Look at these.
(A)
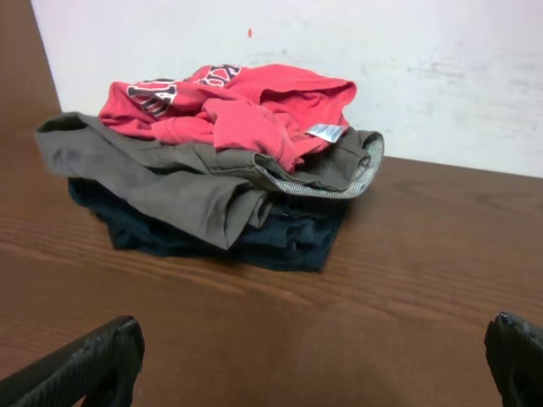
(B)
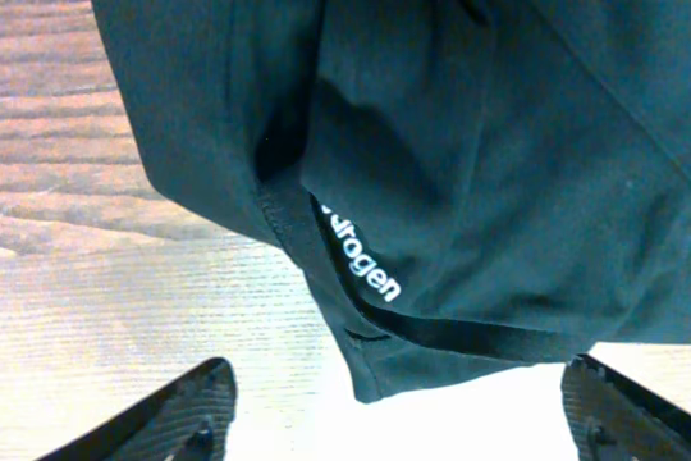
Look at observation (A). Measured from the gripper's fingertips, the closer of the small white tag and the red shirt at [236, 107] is the red shirt.
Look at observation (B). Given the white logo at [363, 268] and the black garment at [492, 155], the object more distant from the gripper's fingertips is the black garment.
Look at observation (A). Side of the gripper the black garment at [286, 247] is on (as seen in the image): left
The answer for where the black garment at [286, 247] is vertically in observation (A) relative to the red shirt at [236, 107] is down.
